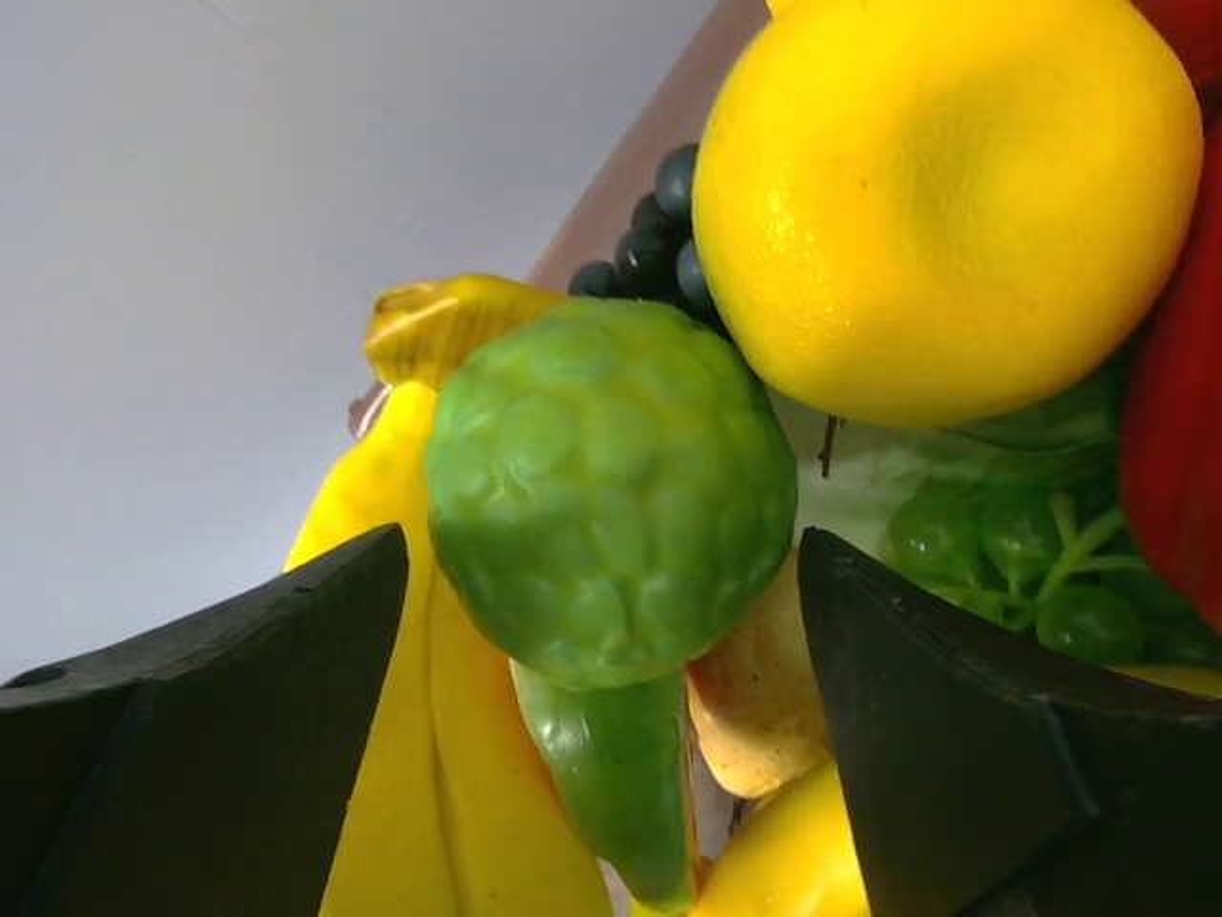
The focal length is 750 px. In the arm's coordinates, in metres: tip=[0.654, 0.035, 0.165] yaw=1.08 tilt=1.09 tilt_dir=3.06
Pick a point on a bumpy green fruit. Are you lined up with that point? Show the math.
Bumpy green fruit: at (613, 469)
Going straight down, the gripper lands at: (598, 547)
Error right in the image ~ 0.022 m
Error up in the image ~ 0.014 m
Image right, in the arm's axes = (cos(yaw), sin(yaw)) = (cos(1.08), sin(1.08)) = (0.471, 0.882)
Image up, in the arm's axes = (-sin(yaw), cos(yaw)) = (-0.882, 0.471)
Move = error right * image right + error up * image up = 0.022 * (0.471, 0.882) + 0.014 * (-0.882, 0.471) = (-0.002, 0.026) m
Goal = tip + move = (0.654, 0.035) + (-0.002, 0.026) = (0.652, 0.061) m
Length of the move = sqrt((-0.002)**2 + 0.026**2) = 0.026 m
Lined up (within 0.02 m)? 0.026 >= 0.02, so no
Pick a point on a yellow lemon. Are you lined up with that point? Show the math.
Yellow lemon: at (944, 195)
Going straight down, the gripper lands at: (598, 547)
Error right in the image ~ 0.070 m
Error up in the image ~ 0.050 m
Image right, in the arm's axes = (cos(yaw), sin(yaw)) = (cos(1.08), sin(1.08)) = (0.471, 0.882)
Image up, in the arm's axes = (-sin(yaw), cos(yaw)) = (-0.882, 0.471)
Move = error right * image right + error up * image up = 0.070 * (0.471, 0.882) + 0.050 * (-0.882, 0.471) = (-0.011, 0.085) m
Goal = tip + move = (0.654, 0.035) + (-0.011, 0.085) = (0.643, 0.120) m
Length of the move = sqrt((-0.011)**2 + 0.085**2) = 0.086 m
Lined up (within 0.02 m)? 0.086 >= 0.02, so no
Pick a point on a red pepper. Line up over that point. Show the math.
Red pepper: at (1177, 348)
Going straight down, the gripper lands at: (598, 547)
Error right in the image ~ 0.094 m
Error up in the image ~ 0.032 m
Image right, in the arm's axes = (cos(yaw), sin(yaw)) = (cos(1.08), sin(1.08)) = (0.471, 0.882)
Image up, in the arm's axes = (-sin(yaw), cos(yaw)) = (-0.882, 0.471)
Move = error right * image right + error up * image up = 0.094 * (0.471, 0.882) + 0.032 * (-0.882, 0.471) = (0.016, 0.098) m
Goal = tip + move = (0.654, 0.035) + (0.016, 0.098) = (0.670, 0.133) m
Length of the move = sqrt(0.016**2 + 0.098**2) = 0.099 m
Already lined up (within 0.02 m)? 0.099 >= 0.02, so no
